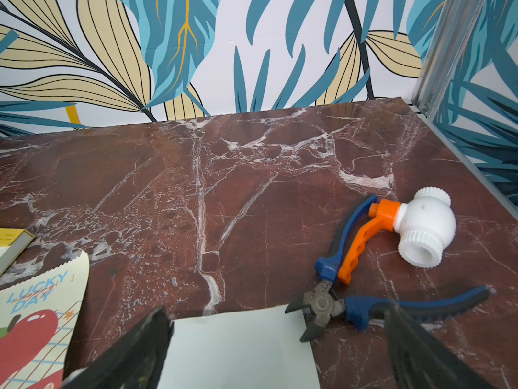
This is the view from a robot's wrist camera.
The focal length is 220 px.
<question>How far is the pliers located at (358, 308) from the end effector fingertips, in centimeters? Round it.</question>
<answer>9</answer>
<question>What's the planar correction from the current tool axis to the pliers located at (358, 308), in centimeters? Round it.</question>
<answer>6 right, 5 down</answer>
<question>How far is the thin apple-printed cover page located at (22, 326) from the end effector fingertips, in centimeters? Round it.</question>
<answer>24</answer>
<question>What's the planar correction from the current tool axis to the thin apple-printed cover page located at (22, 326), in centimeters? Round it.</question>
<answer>21 left, 9 down</answer>
